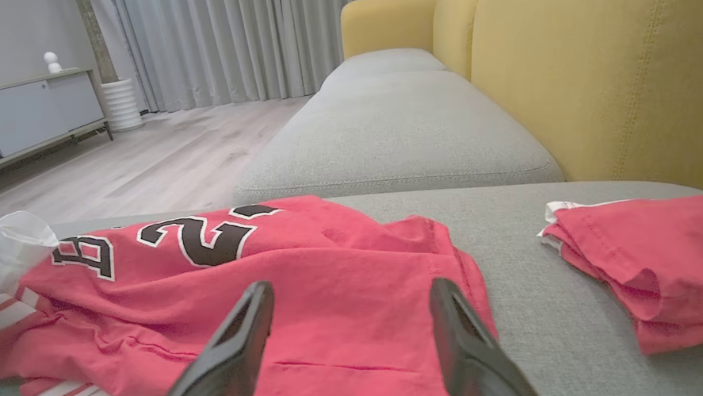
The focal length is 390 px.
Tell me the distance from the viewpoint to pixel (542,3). around 0.797 m
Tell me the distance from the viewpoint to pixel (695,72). around 0.478 m
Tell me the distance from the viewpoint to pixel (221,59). around 3.673 m
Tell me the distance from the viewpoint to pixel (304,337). around 0.212 m
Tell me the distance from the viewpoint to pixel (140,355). around 0.203 m
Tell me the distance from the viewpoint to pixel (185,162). around 2.107 m
